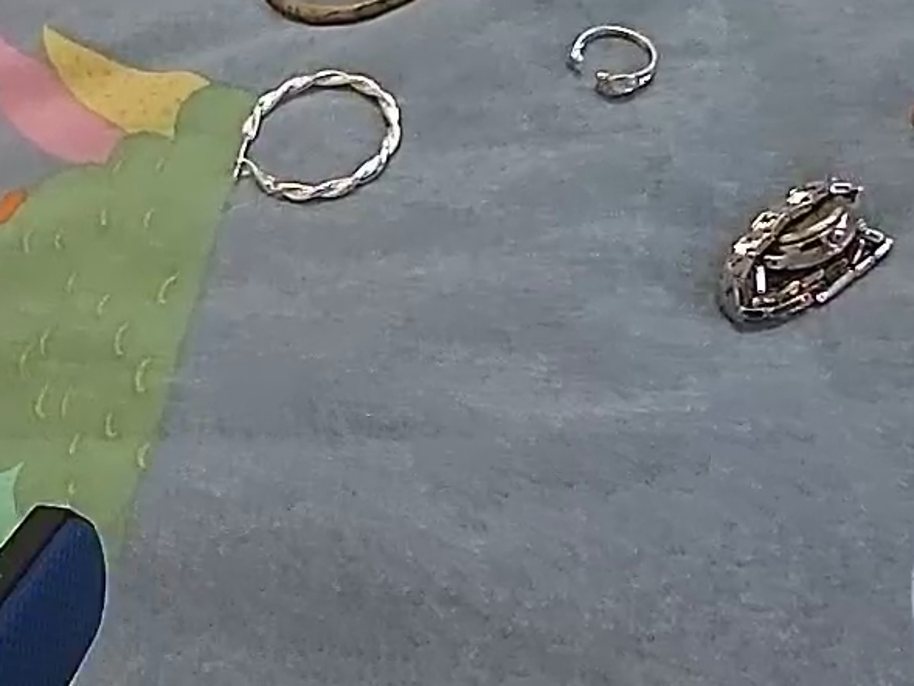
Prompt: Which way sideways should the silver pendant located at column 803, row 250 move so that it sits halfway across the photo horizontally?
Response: left

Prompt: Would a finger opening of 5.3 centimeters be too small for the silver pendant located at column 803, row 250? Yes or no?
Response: No

